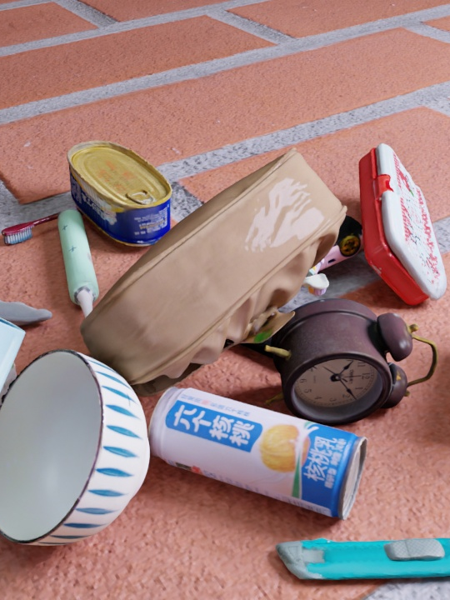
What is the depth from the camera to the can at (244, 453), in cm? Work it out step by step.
Opposite edges: (150, 418), (360, 482)
Physical size across the line of sight: about 14.2 cm
Apparent size = sqrt((360 - 150)^2 + (482 - 418)^2) = 220 px
Focal length: about 760 px
Distance = focal length * physical size / apparent size = 760 * 14.2 / 220 = 49.1 cm
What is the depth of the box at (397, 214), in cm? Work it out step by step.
Opposite edges: (373, 148), (417, 304)
Physical size across the line of sight: about 15.2 cm
Apparent size = sqrt((417 - 373)^2 + (304 - 148)^2) = 162 px
Distance = focal length * physical size / apparent size = 760 * 15.2 / 162 = 71.3 cm
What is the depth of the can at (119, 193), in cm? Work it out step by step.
Opposite edges: (68, 150), (165, 233)
Physical size across the line of sight: about 12.9 cm
Apparent size = sqrt((165 - 68)^2 + (233 - 150)^2) = 128 px
Distance = focal length * physical size / apparent size = 760 * 12.9 / 128 = 76.6 cm
